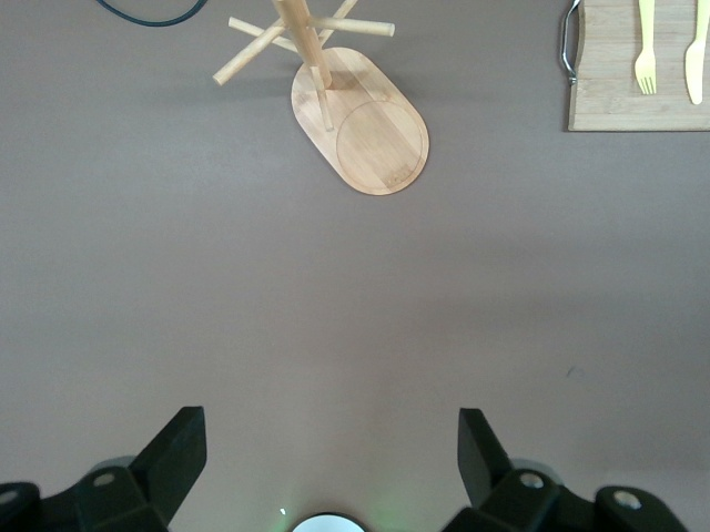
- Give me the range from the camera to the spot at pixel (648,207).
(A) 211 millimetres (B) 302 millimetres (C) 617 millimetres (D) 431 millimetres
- (C) 617 millimetres
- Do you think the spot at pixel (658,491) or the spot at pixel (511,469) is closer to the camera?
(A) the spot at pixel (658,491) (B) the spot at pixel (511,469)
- (B) the spot at pixel (511,469)
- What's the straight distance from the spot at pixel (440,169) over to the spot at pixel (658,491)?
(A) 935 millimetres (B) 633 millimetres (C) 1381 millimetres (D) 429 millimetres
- (B) 633 millimetres
